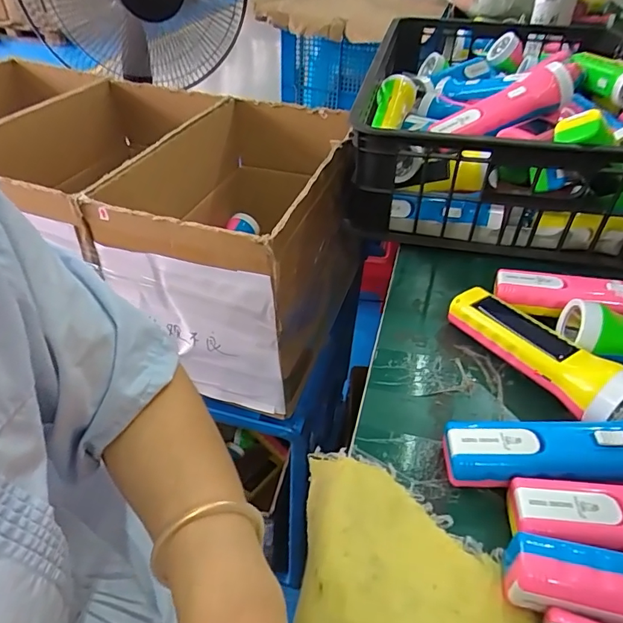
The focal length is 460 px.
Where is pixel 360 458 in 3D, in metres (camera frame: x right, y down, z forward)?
(0.036, 0.110, 0.346)

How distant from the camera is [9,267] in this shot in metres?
0.196

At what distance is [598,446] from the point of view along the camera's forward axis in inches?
12.15

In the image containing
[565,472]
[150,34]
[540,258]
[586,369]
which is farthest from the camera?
[150,34]

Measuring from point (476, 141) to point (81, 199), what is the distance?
394mm

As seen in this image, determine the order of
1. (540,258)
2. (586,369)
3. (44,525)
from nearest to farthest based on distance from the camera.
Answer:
(44,525), (586,369), (540,258)

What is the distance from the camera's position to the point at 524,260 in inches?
20.51

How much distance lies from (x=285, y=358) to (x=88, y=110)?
1.932 ft

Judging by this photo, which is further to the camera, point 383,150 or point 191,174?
point 191,174

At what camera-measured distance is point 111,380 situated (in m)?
0.278

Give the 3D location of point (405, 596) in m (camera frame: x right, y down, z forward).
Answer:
(0.057, 0.171, 0.278)

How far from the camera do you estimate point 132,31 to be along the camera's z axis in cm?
96.2

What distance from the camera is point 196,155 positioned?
0.773 metres

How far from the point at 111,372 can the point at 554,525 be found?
0.282 meters

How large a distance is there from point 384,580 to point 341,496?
0.061m

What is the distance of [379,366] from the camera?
416mm

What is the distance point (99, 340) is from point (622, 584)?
31.3 centimetres

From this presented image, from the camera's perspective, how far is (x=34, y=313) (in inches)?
8.30

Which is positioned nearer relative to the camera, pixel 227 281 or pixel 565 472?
pixel 565 472

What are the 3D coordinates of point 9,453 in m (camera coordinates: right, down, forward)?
(-0.130, 0.061, 0.200)

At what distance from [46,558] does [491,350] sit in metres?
0.358

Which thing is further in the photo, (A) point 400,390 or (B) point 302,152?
(B) point 302,152

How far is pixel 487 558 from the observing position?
11.52 inches
